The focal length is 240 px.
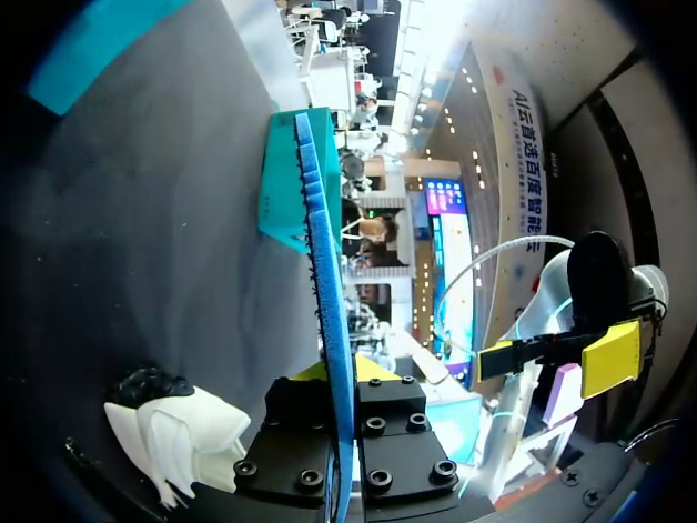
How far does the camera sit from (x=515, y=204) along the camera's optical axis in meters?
4.544

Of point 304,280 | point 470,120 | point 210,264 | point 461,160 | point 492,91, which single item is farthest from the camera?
point 461,160

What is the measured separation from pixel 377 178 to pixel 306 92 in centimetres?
538.1

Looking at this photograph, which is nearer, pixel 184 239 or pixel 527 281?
pixel 184 239

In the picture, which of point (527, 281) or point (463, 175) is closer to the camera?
point (527, 281)

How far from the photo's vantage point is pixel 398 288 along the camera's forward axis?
6563 millimetres

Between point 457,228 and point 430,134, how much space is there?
3.071 m

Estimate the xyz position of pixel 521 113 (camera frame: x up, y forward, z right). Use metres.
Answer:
(4.050, 4.121, 4.685)

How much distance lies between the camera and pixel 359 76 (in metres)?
4.173

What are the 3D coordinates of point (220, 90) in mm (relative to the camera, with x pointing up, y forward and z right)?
(263, 248, -196)

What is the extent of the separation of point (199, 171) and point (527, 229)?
6425mm

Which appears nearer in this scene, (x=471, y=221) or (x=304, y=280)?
(x=304, y=280)

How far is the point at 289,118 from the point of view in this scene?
46.1cm

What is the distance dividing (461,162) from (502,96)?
8.714 ft

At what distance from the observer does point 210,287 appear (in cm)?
28.0

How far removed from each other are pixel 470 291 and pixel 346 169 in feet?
17.294

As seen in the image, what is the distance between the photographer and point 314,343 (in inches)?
38.51

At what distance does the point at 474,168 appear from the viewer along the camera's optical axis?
5785mm

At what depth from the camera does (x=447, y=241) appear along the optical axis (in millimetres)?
6322

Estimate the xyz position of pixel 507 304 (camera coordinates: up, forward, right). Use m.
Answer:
(-1.035, 4.697, 3.871)

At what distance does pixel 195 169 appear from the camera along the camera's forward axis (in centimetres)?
23.7

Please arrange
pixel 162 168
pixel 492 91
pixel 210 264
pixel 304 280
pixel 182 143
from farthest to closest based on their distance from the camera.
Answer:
pixel 492 91 > pixel 304 280 > pixel 210 264 > pixel 182 143 > pixel 162 168

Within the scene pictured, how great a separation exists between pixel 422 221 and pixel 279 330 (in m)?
6.471
